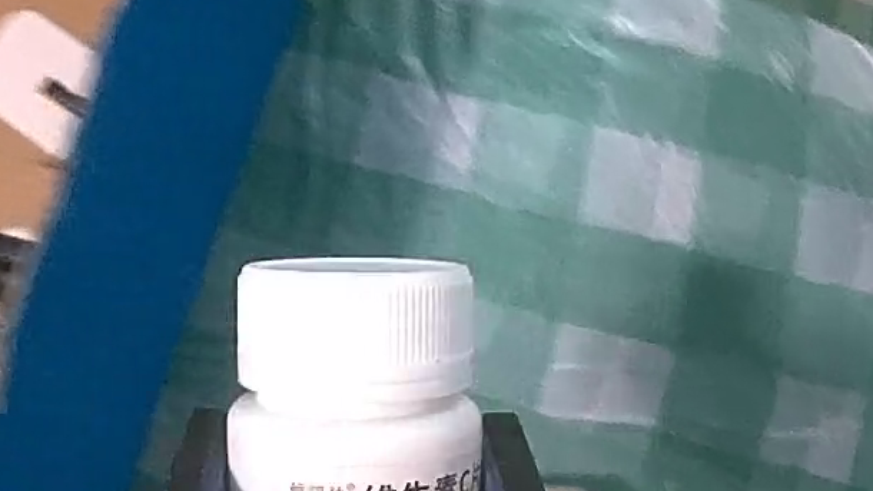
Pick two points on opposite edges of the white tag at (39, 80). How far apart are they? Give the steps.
Physical size ≈ 2.8 cm
Opposite edges: (8, 124), (72, 36)
Size in pixels = √((72 - 8)² + (124 - 36)²) = 109 px
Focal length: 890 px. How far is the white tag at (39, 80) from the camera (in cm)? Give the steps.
Depth = focal length × physical size / size in pixels = 890 × 2.8 / 109 = 22.9 cm
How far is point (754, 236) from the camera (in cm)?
24.3
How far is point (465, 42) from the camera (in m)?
0.263
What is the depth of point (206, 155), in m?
0.229
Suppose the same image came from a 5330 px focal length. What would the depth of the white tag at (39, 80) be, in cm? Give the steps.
Depth = focal length × physical size / size in pixels = 5330 × 2.8 / 109 = 136.9 cm
